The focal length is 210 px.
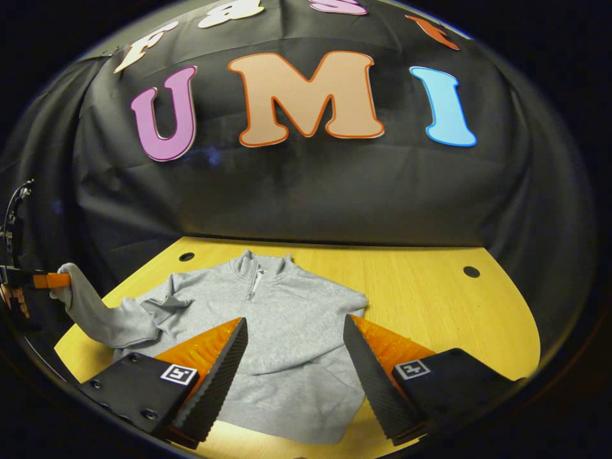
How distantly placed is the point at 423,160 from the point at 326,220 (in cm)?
33.2

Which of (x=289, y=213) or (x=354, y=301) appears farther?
(x=289, y=213)

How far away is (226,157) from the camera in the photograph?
49.5 cm

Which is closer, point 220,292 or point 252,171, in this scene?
point 220,292

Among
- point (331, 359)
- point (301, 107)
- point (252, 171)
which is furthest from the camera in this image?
point (252, 171)

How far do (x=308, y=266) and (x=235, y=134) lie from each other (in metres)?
0.44

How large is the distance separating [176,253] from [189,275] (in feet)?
0.63

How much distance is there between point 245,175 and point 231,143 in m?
0.11

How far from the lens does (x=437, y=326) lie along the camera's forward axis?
0.974ft

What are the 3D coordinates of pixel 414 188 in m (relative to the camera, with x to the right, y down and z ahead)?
(0.291, -0.124, 0.482)

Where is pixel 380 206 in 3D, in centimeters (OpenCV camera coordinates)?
(20.0, -7.1, 52.2)

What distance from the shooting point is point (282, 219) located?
1.910 ft

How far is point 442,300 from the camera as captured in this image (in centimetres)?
35.7

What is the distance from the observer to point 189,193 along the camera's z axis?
0.56 m

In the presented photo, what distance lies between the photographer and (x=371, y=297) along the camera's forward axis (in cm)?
40.4

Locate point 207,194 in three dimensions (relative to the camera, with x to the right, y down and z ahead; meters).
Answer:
(-0.297, -0.122, 0.563)

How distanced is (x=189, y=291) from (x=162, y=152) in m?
0.47

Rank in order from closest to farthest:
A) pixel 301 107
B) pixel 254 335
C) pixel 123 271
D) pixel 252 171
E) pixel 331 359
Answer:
pixel 331 359, pixel 254 335, pixel 301 107, pixel 252 171, pixel 123 271

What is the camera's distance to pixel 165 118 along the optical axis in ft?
1.34

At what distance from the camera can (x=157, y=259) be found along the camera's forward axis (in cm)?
56.0

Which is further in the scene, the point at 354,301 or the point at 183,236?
the point at 183,236

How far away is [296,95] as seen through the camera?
40.0 cm

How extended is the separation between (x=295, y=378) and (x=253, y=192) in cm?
50.6
